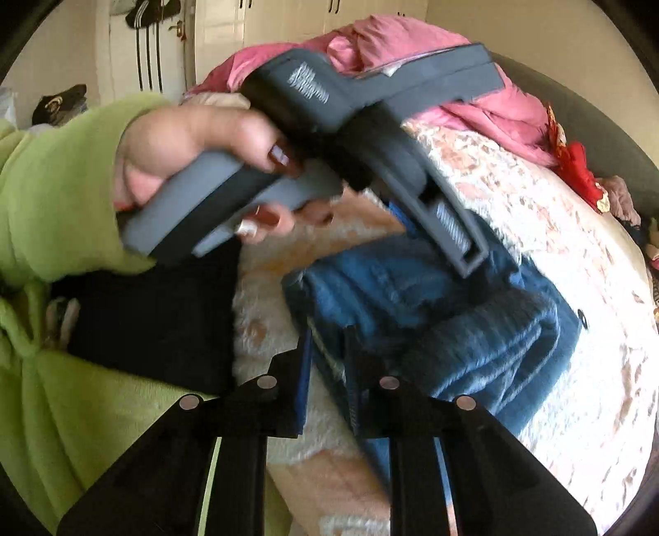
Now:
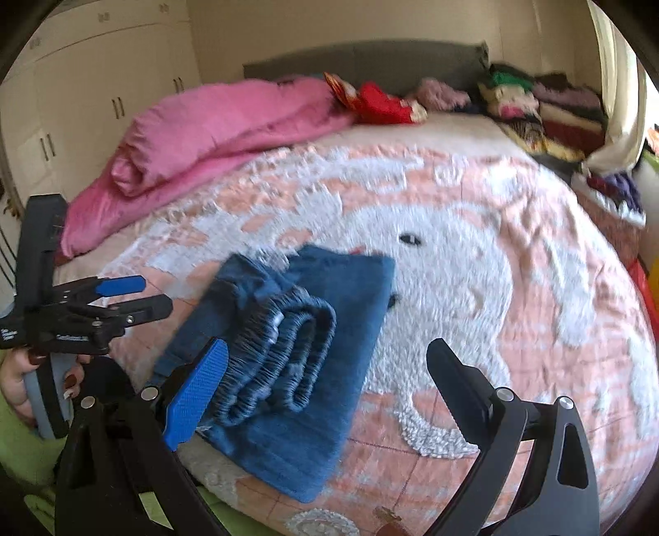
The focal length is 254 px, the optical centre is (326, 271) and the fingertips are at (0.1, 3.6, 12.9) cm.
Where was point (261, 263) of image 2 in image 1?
[503, 242]
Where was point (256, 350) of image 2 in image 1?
[503, 339]
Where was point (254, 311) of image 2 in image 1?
[514, 295]
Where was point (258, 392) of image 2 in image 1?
[478, 381]
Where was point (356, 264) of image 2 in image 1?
[562, 309]
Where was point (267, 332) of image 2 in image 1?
[524, 328]
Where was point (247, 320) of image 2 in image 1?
[502, 297]
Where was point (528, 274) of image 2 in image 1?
[623, 419]
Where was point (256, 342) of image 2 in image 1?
[507, 331]
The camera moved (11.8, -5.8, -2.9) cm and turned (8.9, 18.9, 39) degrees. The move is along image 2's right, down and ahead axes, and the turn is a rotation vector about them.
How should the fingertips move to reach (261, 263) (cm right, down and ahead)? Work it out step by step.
Match in image 1: (503, 242)
Lens distortion: too large to triangulate
Depth by eye: about 25.5 cm
Right of the camera: about -6.7 cm
Down from the camera: about -0.9 cm
From the fingertips = (right, down, depth) - fingertips = (-6.7, -0.9, 25.5) - (0.1, 3.6, 12.9) = (-6.8, -4.5, 12.6) cm
Between the fingers? no
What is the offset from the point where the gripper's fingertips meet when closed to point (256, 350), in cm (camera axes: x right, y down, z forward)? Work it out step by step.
Match in image 1: (503, 339)
Lens distortion: too large to triangulate
Depth by eye: about 16.7 cm
Right of the camera: about -4.9 cm
Down from the camera: about 5.5 cm
From the fingertips = (right, down, depth) - fingertips = (-4.9, 5.5, 16.7) - (0.1, 3.6, 12.9) = (-5.0, 1.9, 3.8) cm
Between the fingers? no
